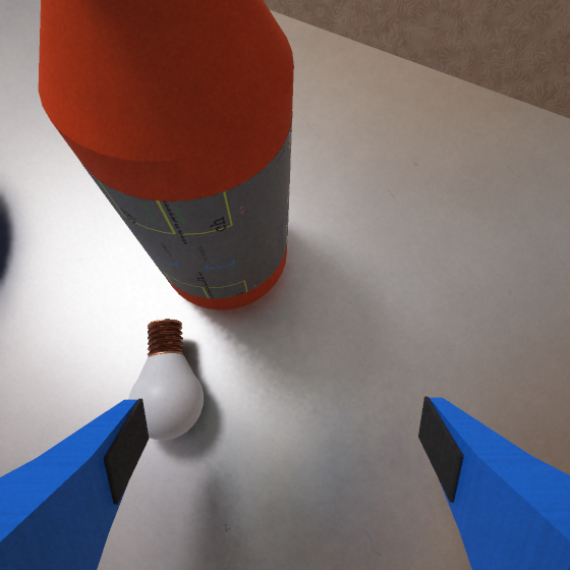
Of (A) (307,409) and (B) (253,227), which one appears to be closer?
(B) (253,227)

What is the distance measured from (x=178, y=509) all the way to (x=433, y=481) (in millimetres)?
97

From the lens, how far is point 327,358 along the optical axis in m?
0.154

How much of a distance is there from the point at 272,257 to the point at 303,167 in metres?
0.078

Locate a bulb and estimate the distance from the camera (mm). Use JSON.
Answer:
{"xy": [168, 383], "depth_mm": 125}

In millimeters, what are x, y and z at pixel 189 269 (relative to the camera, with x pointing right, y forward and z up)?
(-33, 123, 5)

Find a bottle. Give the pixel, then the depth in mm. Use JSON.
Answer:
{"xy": [180, 131], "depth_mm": 72}

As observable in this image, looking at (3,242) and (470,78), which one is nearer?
(3,242)

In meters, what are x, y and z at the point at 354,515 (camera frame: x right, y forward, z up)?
(0.026, 0.132, -0.085)

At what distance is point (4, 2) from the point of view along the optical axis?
0.811 ft

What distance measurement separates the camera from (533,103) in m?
0.437

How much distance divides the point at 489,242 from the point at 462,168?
47mm

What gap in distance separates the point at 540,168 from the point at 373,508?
0.636ft

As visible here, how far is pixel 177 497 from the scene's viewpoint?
134mm

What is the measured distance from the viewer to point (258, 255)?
12.8 centimetres

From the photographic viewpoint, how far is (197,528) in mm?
130

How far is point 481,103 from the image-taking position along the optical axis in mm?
215

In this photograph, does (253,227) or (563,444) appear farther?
(563,444)

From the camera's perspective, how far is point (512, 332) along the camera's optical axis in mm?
160
